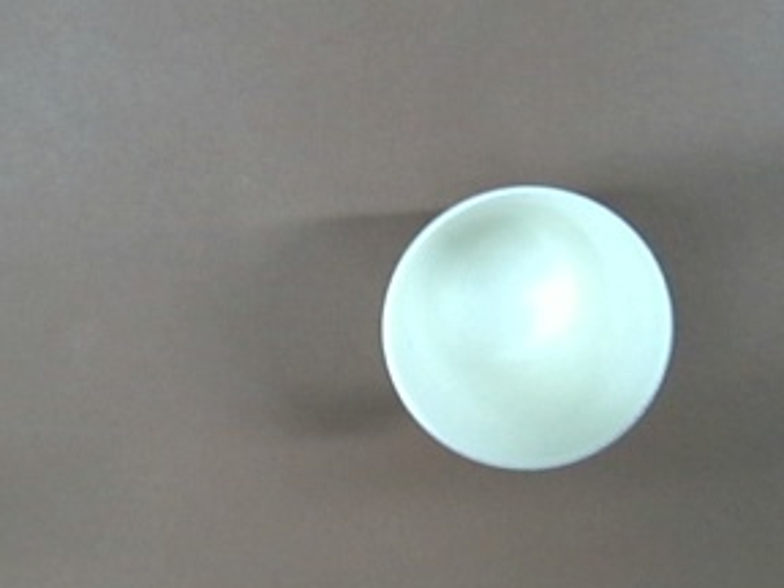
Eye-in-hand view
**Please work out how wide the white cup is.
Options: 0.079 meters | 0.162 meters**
0.079 meters

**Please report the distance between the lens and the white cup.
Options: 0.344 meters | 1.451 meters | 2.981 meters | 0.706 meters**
0.344 meters

